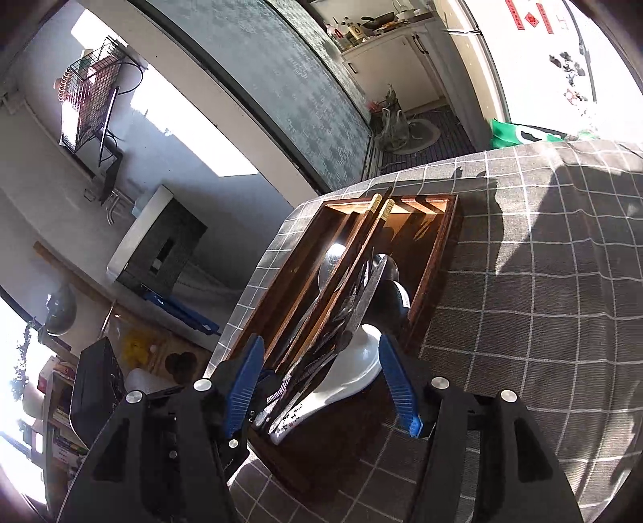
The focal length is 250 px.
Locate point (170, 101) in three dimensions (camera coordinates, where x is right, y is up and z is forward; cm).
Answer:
(-37.4, 42.2, 41.9)

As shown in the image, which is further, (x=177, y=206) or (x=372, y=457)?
(x=177, y=206)

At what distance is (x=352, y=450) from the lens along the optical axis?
0.459 feet

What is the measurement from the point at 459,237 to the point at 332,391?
168 millimetres

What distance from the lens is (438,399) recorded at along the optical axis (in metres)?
0.068

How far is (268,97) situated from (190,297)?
0.879 meters

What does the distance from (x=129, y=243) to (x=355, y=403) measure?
796mm

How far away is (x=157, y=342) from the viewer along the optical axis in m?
0.947

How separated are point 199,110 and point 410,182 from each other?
51.6cm

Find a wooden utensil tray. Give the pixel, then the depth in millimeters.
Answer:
(438,258), 170 millimeters

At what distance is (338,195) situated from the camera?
1.159ft

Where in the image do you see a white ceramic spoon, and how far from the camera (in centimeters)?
(354, 370), 16.3 centimeters

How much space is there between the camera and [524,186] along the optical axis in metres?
0.167

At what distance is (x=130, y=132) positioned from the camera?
508 mm

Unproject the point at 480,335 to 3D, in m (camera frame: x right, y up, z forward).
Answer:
(0.111, -0.045, 0.141)

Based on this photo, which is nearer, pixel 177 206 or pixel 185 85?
pixel 185 85

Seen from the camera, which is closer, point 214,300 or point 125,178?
point 125,178

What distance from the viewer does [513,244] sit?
15.6cm

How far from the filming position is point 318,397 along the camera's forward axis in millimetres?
168
